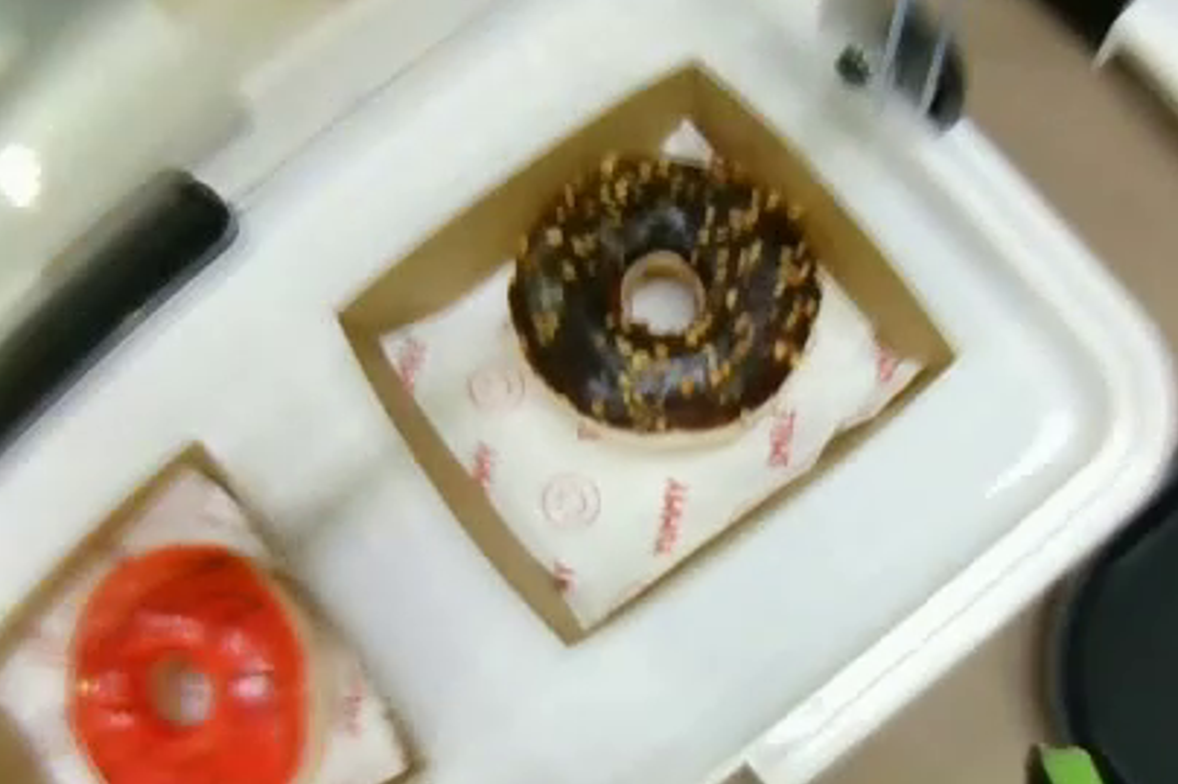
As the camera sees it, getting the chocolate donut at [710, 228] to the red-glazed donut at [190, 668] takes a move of 15.8 cm left, 13.2 cm down and 0.8 cm back.
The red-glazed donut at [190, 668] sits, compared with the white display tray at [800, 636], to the left in the photo.
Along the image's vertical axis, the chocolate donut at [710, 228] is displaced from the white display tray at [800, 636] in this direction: up.
